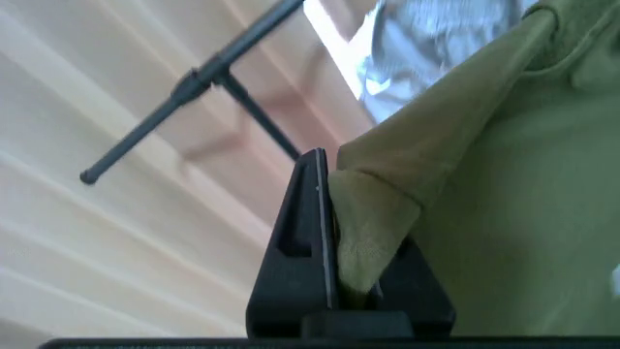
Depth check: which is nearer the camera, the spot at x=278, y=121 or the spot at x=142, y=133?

the spot at x=142, y=133

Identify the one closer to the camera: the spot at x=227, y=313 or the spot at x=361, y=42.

the spot at x=361, y=42

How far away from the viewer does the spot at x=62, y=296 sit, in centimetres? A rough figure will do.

approximately 91 centimeters

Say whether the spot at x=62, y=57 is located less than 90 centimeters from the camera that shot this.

yep

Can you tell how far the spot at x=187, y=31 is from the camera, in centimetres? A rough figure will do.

approximately 56 centimeters

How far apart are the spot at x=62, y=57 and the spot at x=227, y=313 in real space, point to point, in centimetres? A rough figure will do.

approximately 91 centimeters

